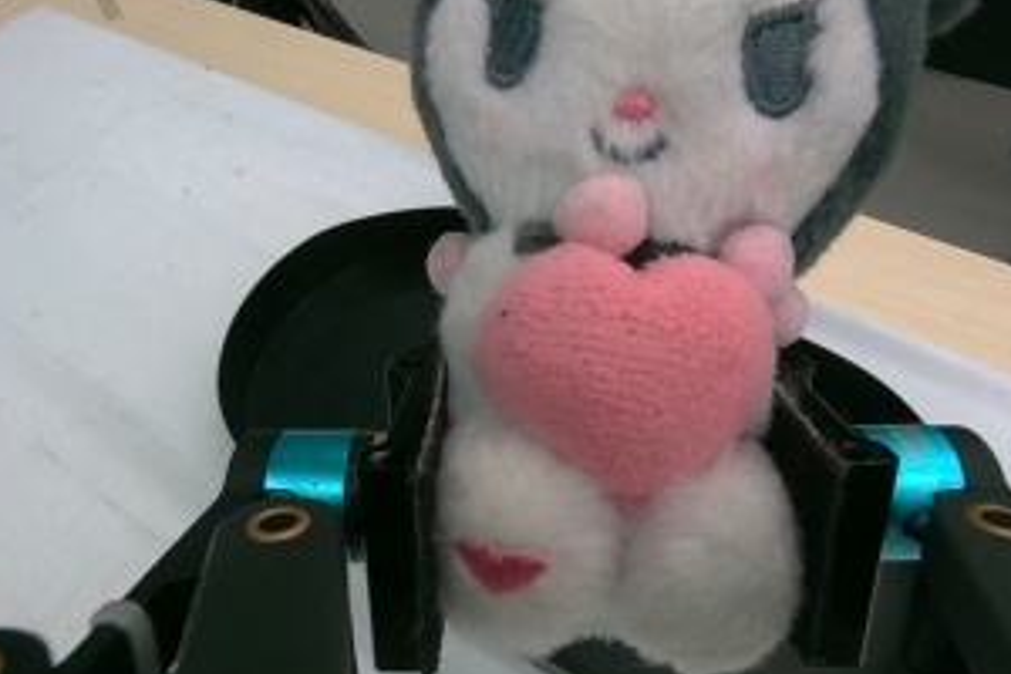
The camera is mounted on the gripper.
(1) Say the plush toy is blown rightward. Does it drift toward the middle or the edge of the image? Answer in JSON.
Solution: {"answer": "the edge"}
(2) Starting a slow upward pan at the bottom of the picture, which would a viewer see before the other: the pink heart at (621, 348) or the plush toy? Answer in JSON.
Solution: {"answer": "the pink heart"}
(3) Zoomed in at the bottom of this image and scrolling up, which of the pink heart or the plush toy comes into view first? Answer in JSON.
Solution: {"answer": "the pink heart"}
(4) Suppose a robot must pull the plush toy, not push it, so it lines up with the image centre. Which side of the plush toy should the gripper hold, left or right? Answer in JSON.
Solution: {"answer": "left"}
